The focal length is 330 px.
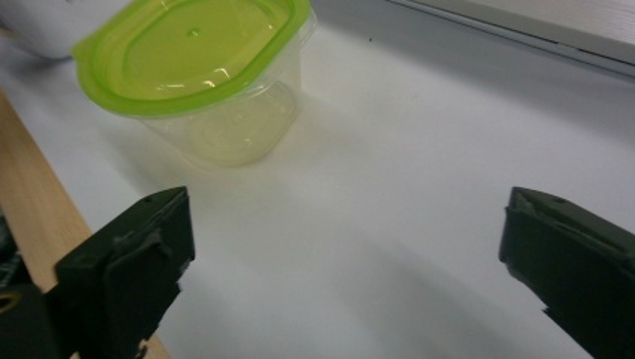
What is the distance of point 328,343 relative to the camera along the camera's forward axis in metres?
0.129

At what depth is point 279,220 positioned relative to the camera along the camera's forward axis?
0.524 feet

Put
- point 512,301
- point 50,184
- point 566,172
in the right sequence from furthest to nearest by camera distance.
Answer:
point 50,184
point 566,172
point 512,301

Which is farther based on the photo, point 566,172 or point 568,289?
point 566,172

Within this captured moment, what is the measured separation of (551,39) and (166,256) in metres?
0.213

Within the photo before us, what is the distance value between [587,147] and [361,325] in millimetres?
132

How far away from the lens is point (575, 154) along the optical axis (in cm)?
14.9

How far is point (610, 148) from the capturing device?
5.82 inches

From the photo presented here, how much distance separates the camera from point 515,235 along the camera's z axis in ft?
0.264

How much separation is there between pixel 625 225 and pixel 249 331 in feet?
0.524

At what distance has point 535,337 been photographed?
0.117m

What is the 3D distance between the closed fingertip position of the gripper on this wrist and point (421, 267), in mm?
52

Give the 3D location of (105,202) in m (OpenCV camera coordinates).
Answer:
(-0.121, 0.014, 0.185)

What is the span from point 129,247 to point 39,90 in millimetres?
276

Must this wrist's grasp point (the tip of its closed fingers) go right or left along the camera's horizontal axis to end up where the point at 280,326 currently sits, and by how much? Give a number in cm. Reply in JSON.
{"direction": "left", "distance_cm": 2.4}

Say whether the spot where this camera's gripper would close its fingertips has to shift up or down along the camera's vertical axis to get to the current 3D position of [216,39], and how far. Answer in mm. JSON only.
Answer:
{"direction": "up", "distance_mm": 71}

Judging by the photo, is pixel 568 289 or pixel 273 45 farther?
pixel 273 45

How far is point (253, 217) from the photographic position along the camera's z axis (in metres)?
0.163

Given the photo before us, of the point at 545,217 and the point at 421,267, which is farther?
the point at 421,267

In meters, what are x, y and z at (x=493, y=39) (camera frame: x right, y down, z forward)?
(0.106, -0.084, 0.195)

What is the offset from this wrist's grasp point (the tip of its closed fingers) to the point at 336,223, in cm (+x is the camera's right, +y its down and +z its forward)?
(0.0, 1.4, 4.1)

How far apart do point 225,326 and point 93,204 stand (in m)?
0.112

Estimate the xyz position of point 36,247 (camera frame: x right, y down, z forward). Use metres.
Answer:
(-0.172, 0.042, 0.199)

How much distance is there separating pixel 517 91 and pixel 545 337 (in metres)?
0.121

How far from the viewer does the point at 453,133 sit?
167 mm

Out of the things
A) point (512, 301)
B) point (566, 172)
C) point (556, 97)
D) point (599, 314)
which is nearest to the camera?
point (599, 314)

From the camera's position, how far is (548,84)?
6.75 inches
